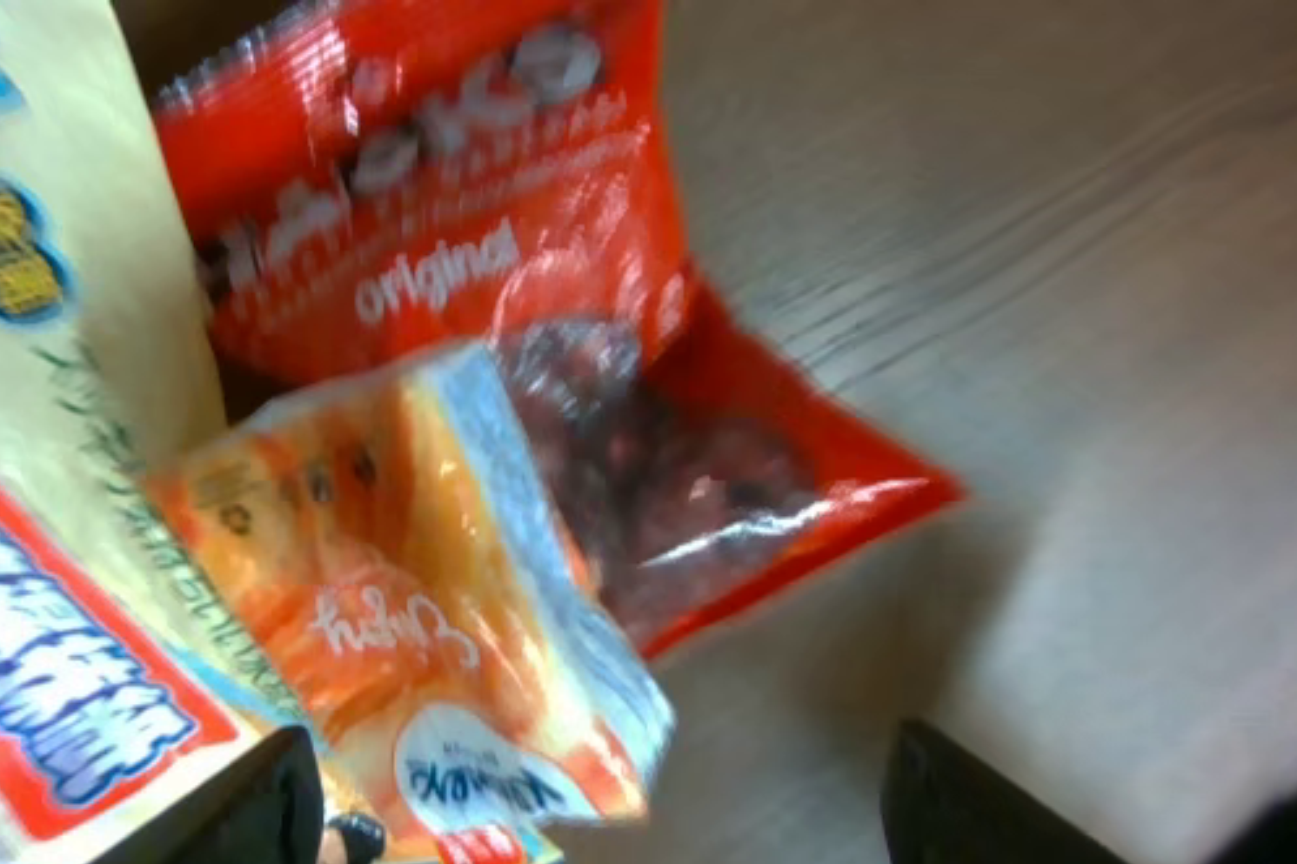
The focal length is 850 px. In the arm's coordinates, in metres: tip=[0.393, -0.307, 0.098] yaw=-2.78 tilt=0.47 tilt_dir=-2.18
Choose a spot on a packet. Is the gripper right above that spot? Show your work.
Packet: at (358, 512)
Where the gripper would land: (528, 674)
Error right in the image ≈ -0.021 m
Error up in the image ≈ 0.024 m
Image right, in the arm's axes = (cos(yaw), sin(yaw)) = (cos(-2.78), sin(-2.78)) = (-0.935, -0.354)
Image up, in the arm's axes = (-sin(yaw), cos(yaw)) = (0.354, -0.935)
Move = error right × image right + error up × image up = -0.021 × (-0.935, -0.354) + 0.024 × (0.354, -0.935) = (0.028, -0.015) m
Target = tip + move = (0.393, -0.307) + (0.028, -0.015) = (0.421, -0.322) m
Length of the move = √(0.028² + (-0.015)²) = 0.032 m
Lined up (within 0.02 m)? 0.032 ≥ 0.02, so no
